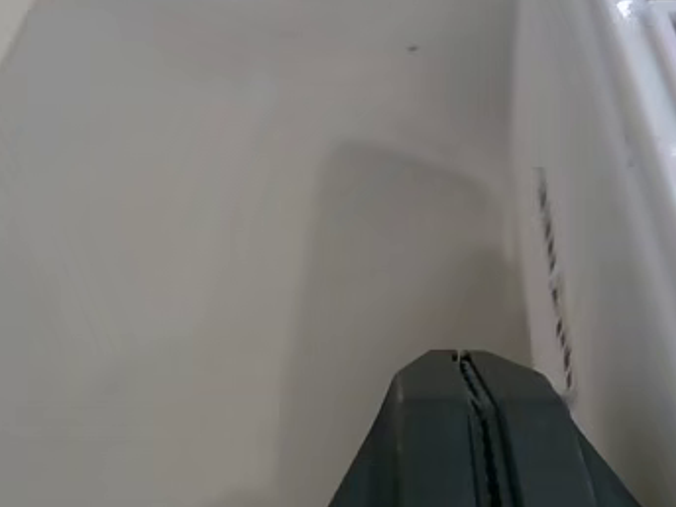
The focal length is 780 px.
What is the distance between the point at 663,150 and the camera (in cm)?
9.3

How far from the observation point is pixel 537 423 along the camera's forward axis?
73 mm

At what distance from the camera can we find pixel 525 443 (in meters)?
0.070

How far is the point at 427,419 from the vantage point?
7.2cm

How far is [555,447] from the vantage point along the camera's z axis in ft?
0.231

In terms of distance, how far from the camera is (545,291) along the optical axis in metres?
0.148

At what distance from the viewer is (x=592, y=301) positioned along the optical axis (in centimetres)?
11.1

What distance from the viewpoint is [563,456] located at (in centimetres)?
7.0

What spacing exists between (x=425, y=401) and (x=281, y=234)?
16.5 cm

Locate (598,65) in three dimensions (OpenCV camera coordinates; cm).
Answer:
(3.8, -2.7, 11.2)

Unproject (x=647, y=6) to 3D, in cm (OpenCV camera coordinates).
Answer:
(4.6, -3.6, 11.4)

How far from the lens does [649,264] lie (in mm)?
86

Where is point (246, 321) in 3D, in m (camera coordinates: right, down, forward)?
(-0.024, 0.018, 0.211)
